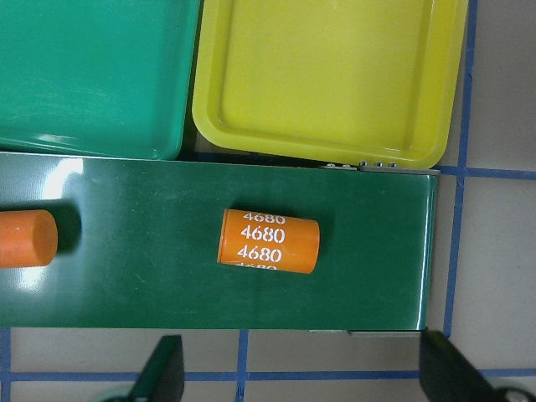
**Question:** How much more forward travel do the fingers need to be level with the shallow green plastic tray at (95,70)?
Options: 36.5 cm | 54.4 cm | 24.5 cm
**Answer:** 24.5 cm

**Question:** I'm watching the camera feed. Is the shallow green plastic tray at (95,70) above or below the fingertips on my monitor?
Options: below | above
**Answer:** above

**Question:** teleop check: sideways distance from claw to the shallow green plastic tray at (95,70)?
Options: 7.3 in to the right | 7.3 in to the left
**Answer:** 7.3 in to the left

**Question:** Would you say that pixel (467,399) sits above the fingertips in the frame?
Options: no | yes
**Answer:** no

